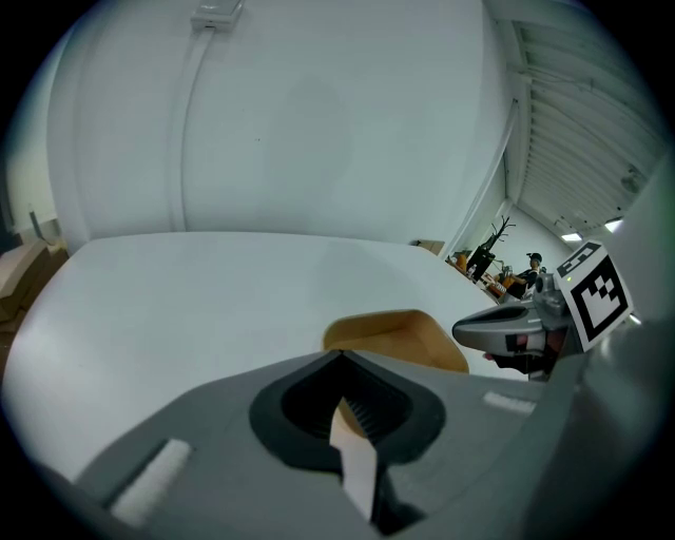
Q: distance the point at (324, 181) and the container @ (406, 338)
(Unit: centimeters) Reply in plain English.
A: I get 43.5 cm.
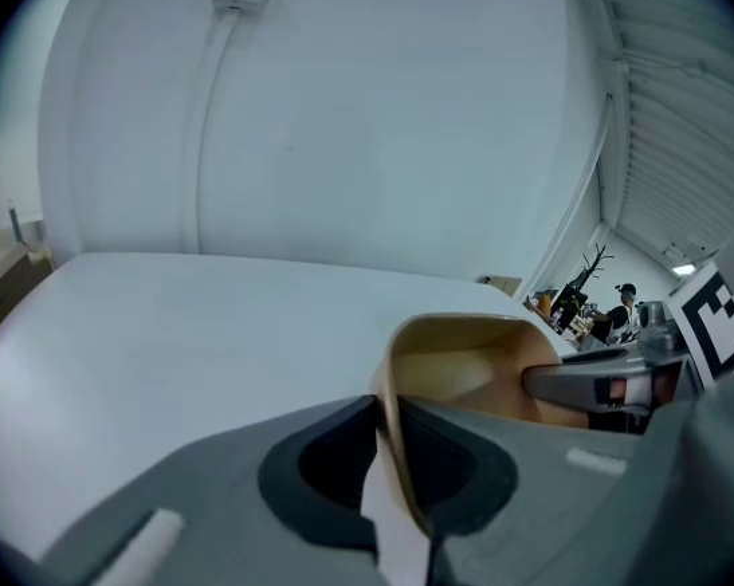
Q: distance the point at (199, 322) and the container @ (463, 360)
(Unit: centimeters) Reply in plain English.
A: I get 29.2 cm.
